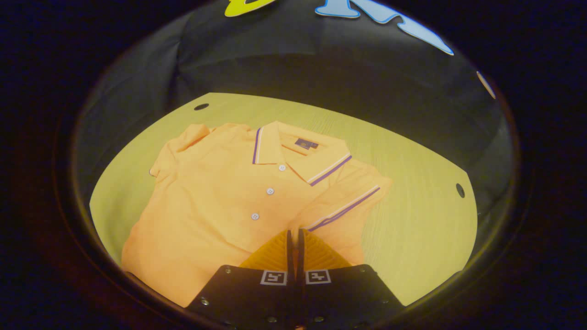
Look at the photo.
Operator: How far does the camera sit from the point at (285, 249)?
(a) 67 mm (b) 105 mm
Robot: b
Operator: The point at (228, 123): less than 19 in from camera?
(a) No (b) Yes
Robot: b
